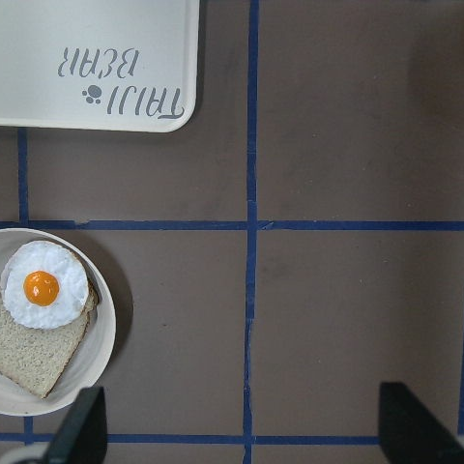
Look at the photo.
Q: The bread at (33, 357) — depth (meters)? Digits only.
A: 0.473
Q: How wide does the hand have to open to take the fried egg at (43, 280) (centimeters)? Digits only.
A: 9.1
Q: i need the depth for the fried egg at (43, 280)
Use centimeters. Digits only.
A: 45.4
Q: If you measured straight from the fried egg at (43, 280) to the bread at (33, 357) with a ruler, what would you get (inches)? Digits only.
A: 3.4
